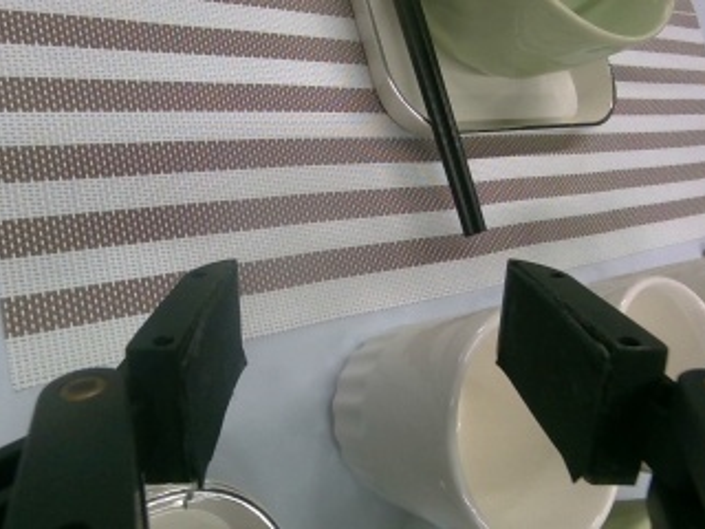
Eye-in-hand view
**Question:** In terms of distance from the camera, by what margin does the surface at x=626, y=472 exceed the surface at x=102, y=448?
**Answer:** 2.2 centimeters

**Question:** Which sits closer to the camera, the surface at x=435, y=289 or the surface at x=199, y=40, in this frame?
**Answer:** The surface at x=199, y=40

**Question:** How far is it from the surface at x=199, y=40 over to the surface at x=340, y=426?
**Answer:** 14.7 centimeters

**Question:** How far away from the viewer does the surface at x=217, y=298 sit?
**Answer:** 8.4 centimeters

